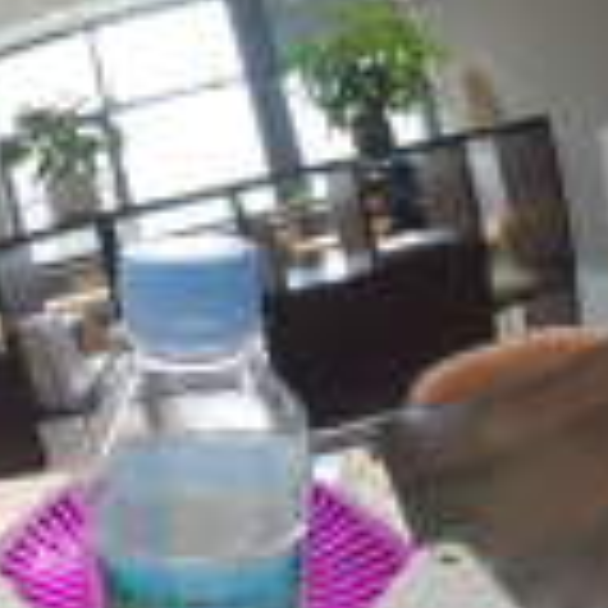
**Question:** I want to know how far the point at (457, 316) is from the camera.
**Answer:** ~1.73 m

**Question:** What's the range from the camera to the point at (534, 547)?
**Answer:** ~0.47 m

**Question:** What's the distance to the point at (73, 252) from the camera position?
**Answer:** ~5.69 m

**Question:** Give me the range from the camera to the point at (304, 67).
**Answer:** ~1.74 m

